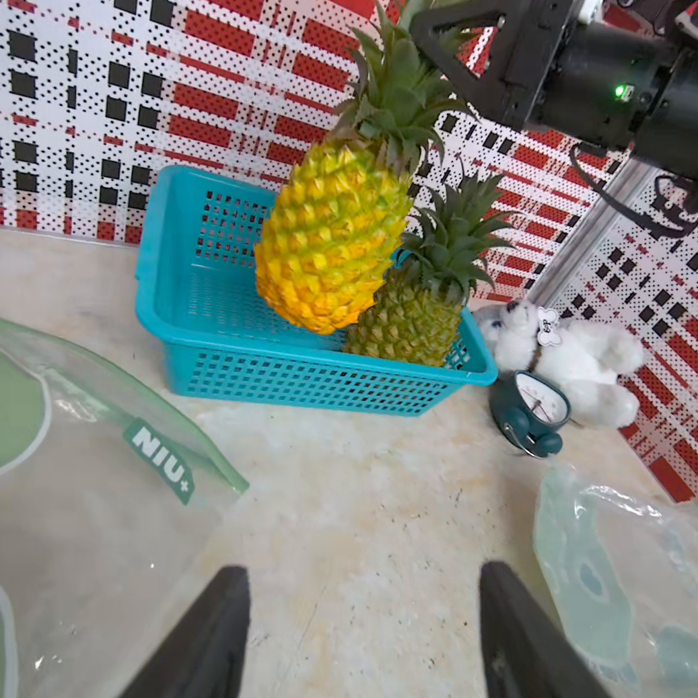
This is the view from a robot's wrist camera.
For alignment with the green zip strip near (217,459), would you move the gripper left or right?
left
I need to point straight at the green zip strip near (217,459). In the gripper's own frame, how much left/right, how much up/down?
121 mm to the left, then 174 mm down
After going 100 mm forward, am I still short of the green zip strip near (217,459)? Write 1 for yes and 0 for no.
1
